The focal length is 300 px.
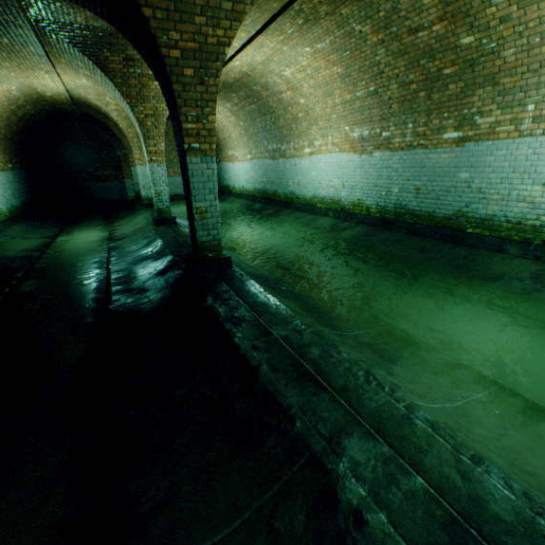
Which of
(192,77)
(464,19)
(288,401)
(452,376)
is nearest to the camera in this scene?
(288,401)

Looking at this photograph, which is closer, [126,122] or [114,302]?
[114,302]

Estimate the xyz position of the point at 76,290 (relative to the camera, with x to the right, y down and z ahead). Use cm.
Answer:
(-376, 34, 575)

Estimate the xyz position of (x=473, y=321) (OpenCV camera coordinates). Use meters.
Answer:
(2.70, 0.66, 4.16)

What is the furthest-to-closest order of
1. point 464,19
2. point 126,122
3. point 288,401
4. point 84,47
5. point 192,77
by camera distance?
point 126,122 → point 84,47 → point 464,19 → point 192,77 → point 288,401

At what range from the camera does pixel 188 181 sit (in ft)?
14.6

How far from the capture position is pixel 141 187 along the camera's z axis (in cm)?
1306

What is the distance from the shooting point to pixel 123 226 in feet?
36.8

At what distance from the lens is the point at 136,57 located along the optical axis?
6.74 meters

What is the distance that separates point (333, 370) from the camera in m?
2.57

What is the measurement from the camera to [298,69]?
7988 mm

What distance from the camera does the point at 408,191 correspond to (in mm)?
6933

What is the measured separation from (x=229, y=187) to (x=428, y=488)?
17.3 m

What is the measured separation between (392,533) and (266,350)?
161cm

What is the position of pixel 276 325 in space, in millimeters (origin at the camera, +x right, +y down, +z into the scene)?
(36, 567, 3290)

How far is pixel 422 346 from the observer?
344 centimetres

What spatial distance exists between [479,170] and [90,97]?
39.6 ft

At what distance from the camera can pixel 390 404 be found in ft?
7.22

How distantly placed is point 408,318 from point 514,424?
1.96 meters

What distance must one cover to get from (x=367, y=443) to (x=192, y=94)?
441 cm

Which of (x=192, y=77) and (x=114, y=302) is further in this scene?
(x=114, y=302)

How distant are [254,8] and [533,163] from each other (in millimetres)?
5106
